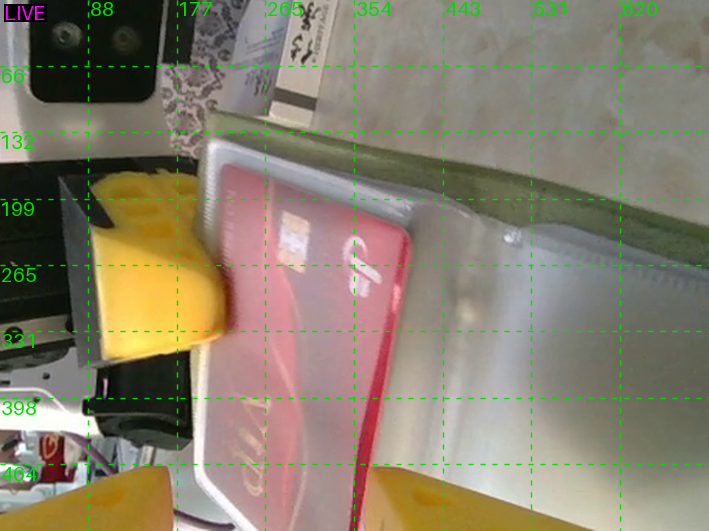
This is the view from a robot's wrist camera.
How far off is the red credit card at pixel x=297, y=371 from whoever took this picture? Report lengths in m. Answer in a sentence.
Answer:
It's about 0.129 m away.
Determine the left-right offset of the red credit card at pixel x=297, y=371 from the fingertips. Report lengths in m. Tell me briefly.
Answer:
About 0.006 m to the right, I think.
